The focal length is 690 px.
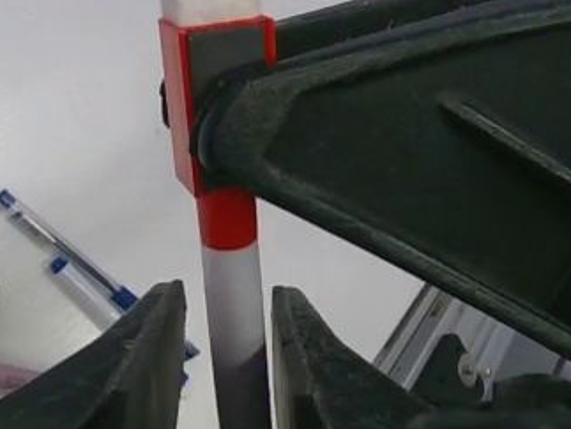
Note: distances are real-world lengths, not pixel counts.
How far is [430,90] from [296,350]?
4.2cm

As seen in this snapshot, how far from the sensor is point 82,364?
96 mm

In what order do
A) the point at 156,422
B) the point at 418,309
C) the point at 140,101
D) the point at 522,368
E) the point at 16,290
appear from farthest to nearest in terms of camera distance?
the point at 522,368
the point at 418,309
the point at 140,101
the point at 16,290
the point at 156,422

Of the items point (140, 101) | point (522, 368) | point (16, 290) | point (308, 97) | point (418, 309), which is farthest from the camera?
point (522, 368)

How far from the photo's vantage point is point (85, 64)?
1.320 ft

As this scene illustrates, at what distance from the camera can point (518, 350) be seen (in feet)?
2.277

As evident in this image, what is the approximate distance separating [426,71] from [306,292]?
413 mm

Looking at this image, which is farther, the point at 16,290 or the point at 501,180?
the point at 16,290

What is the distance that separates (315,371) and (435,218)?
0.032 meters

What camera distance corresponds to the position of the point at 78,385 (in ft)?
0.289

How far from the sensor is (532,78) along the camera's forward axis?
0.105m

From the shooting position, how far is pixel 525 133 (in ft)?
0.358

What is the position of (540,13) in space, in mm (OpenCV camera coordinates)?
(36, -29, 100)

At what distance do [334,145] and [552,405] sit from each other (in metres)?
0.424

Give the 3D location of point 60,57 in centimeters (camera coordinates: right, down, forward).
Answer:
(-12.9, -9.0, 39.0)

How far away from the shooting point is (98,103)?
0.403 meters

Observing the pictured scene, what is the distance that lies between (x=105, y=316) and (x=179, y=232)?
76 mm

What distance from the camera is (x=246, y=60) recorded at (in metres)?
0.093

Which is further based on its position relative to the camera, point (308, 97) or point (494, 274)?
point (494, 274)

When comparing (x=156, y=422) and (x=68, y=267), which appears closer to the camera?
(x=156, y=422)

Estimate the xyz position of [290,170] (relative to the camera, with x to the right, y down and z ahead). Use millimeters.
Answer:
(1, -6, 94)

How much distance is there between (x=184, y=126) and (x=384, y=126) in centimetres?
2.8

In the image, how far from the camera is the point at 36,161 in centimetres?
36.7
